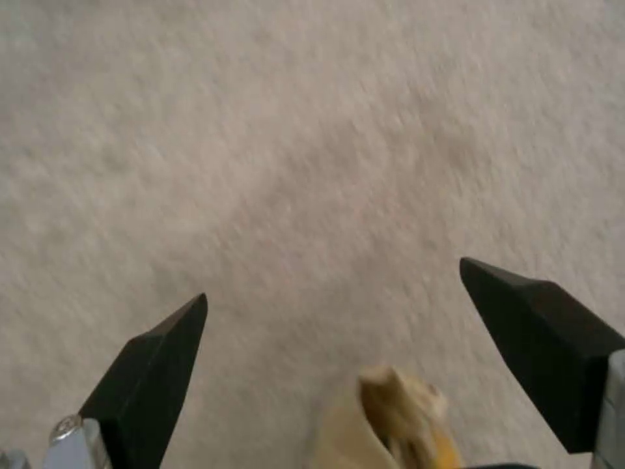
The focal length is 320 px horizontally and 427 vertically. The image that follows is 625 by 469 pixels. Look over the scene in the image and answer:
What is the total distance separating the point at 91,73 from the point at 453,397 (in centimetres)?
27.8

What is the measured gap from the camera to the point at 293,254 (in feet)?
0.632

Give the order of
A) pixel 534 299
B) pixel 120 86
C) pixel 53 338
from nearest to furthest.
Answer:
1. pixel 534 299
2. pixel 53 338
3. pixel 120 86

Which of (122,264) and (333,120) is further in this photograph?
(333,120)

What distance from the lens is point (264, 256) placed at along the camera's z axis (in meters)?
0.190

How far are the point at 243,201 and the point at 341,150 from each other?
0.072m

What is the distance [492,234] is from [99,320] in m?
0.241

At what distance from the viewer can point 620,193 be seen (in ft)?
0.789

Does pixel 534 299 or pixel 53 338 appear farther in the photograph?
pixel 53 338

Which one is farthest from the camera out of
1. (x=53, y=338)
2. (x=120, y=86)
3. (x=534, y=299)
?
(x=120, y=86)

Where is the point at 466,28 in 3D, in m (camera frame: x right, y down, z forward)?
(0.137, -0.135, 0.282)

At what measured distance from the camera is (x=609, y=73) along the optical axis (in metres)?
0.285

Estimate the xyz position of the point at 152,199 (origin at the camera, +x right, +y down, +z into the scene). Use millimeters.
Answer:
(-97, -14, 193)

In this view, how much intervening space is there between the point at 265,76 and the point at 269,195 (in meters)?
0.076

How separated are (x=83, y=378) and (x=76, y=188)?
0.085 m

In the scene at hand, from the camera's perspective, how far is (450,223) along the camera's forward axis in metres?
0.214

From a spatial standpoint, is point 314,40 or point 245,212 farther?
point 314,40

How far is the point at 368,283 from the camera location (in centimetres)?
19.2

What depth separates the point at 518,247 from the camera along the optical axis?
0.214m

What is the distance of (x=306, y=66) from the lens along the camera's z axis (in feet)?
0.798

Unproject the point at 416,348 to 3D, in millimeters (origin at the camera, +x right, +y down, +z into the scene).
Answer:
(60, 51, 183)

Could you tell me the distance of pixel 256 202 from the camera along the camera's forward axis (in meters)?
0.201
